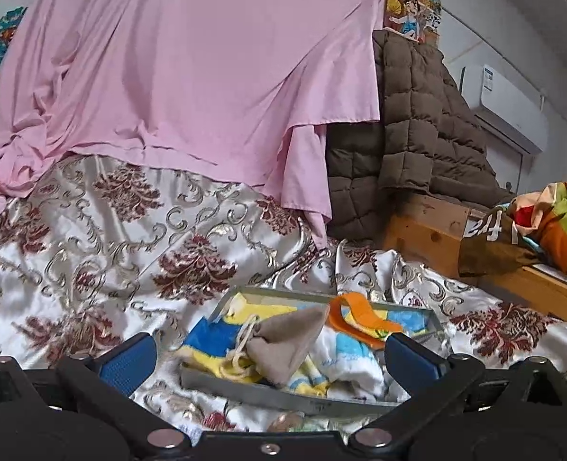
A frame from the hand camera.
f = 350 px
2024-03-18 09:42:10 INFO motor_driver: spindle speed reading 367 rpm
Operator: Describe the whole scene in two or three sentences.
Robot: A shallow grey tray full of crumpled, colourful cloth items sits on a shiny pale fabric with dark red floral patterns. A pink sheet hangs behind it, with a brown quilted cover beside it and a white air conditioner on the wall at the right. Two black gripper fingers with blue pads reach in from the bottom of the view.
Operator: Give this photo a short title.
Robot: Gripper and a tray of cloths
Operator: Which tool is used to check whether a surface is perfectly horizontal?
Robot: A spirit level
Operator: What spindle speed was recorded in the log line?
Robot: 367 rpm
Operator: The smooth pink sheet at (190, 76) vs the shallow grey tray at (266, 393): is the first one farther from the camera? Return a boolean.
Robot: True
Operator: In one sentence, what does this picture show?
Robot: A robot gripper faces a tray of mixed cloth items resting on a floral-patterned fabric, with a pink sheet draped behind.
